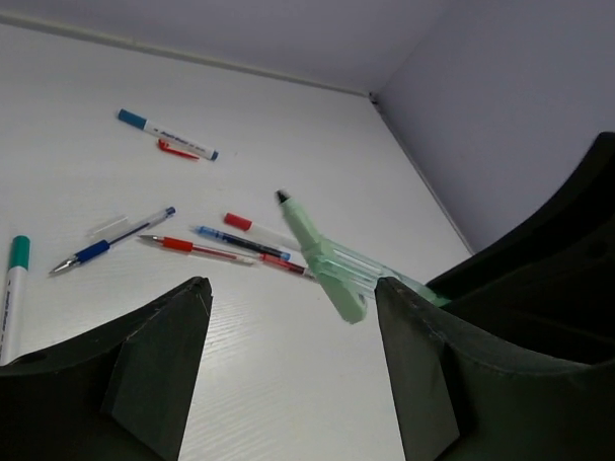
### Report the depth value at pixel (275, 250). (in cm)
47 cm

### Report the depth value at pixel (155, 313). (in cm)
10 cm

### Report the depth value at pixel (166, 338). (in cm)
10 cm

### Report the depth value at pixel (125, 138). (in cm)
45 cm

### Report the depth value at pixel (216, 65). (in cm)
64 cm

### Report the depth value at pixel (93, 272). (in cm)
35 cm

